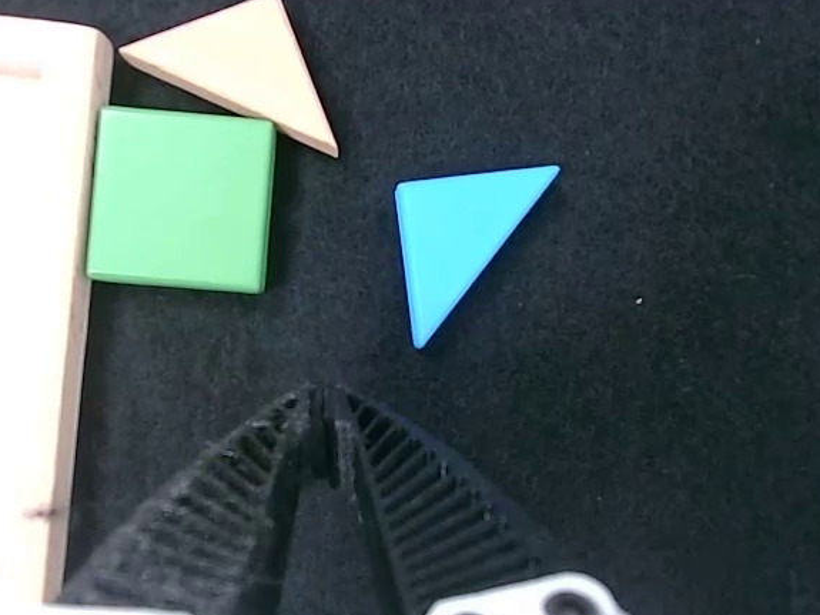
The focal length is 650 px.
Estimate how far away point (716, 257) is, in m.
0.144
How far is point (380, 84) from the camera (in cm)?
14.2
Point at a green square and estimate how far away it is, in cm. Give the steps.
Position in the image: (181, 207)
Opposite edges: (95, 193), (270, 207)
Size in pixels = √((270 - 95)² + (207 - 193)²) = 176 px
True size ≈ 3.6 cm
Distance from the camera = focal length × true size / size in pixels = 650 × 3.6 / 176 = 13.3 cm
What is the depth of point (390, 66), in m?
0.142
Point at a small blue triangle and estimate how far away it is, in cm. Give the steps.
Position in the image: (457, 220)
Opposite edges: (396, 186), (490, 259)
Size in pixels = √((490 - 396)² + (259 - 186)²) = 119 px
True size ≈ 2.5 cm
Distance from the camera = focal length × true size / size in pixels = 650 × 2.5 / 119 = 13.7 cm
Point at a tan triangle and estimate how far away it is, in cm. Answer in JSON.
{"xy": [234, 57], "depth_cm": 13.7}
